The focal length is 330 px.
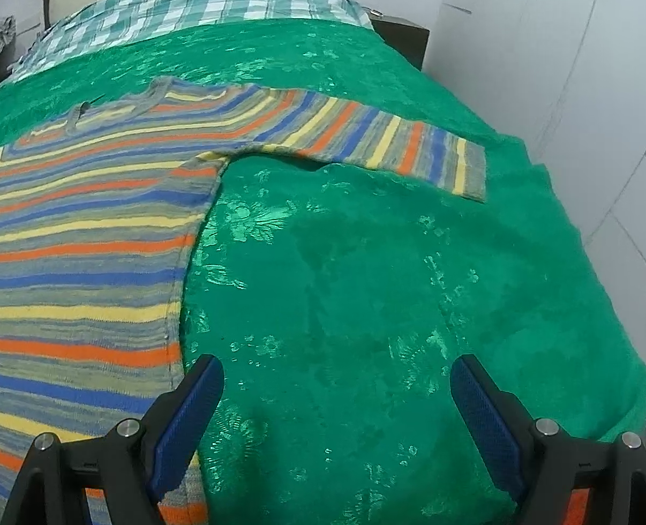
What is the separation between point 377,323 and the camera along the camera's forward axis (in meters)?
0.183

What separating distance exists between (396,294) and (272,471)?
0.123 meters

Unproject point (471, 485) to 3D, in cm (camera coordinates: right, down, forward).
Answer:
(7.3, 11.1, 12.4)

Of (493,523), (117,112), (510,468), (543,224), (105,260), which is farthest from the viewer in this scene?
(117,112)

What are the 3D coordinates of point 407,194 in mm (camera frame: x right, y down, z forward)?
(66, -54, 250)

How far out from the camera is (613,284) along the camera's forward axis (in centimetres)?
65.3

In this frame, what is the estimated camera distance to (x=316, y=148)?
0.292 metres

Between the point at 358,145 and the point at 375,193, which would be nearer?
the point at 375,193

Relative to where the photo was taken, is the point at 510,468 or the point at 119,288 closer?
the point at 510,468

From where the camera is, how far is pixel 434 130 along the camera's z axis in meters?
0.328

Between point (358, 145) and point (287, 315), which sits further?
point (358, 145)

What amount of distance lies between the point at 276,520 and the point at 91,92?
0.655 metres

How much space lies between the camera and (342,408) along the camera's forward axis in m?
0.150

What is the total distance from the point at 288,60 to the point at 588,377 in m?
0.592

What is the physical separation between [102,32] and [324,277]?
157.8 centimetres

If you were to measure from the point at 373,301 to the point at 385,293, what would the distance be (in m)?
0.010

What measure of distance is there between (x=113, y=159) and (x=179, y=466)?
1.034 ft

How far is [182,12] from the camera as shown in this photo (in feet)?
3.146

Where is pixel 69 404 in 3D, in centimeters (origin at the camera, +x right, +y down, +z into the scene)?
(-14.0, 7.6, 12.8)

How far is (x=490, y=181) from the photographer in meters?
0.283

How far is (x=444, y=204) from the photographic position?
246mm

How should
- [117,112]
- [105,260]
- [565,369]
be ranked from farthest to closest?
[117,112]
[105,260]
[565,369]

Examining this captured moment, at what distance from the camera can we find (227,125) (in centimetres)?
32.1
